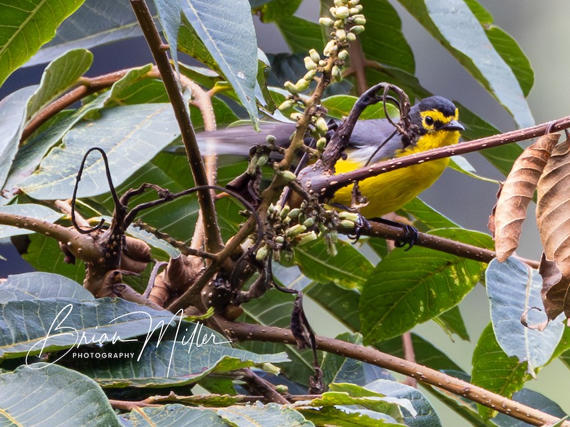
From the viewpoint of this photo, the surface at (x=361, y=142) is 68.8 centimetres away.
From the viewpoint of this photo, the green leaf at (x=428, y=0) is 50.8 centimetres away.
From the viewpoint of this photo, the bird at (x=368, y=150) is 67.9 centimetres away.
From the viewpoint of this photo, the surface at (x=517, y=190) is 34.4 centimetres away.
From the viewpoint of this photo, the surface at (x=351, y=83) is 59.0 centimetres away.
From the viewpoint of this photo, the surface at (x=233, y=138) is 45.8 centimetres away.
